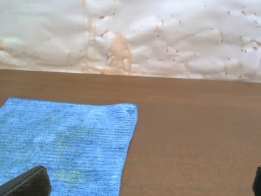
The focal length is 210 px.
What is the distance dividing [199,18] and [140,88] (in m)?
0.24

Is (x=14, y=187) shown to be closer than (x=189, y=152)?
Yes

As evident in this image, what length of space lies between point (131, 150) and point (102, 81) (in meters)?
0.28

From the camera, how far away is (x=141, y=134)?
0.39 m

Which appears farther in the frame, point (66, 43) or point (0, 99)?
point (66, 43)

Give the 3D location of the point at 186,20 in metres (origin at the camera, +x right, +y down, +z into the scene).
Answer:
(0.147, -0.201, 0.541)

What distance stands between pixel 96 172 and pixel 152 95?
0.846ft

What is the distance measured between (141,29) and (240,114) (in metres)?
0.33

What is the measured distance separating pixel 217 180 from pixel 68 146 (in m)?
0.24

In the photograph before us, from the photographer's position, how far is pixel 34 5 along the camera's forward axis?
1.881ft

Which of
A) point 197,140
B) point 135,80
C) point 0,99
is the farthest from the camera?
point 135,80

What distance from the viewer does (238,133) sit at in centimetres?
38.6

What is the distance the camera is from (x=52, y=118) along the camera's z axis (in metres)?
0.43

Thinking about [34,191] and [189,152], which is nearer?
[34,191]

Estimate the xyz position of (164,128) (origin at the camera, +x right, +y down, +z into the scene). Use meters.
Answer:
(0.066, 0.059, 0.402)

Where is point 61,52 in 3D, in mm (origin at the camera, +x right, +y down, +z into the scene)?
(-195, -130, 621)

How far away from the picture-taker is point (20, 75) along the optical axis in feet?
2.04

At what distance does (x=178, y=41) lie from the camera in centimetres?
56.6

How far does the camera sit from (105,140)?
36.8 cm

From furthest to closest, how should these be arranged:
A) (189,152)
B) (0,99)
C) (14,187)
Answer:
(0,99), (189,152), (14,187)

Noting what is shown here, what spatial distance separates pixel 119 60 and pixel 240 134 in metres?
0.37

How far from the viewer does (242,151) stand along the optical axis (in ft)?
1.13

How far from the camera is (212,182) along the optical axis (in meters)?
0.29
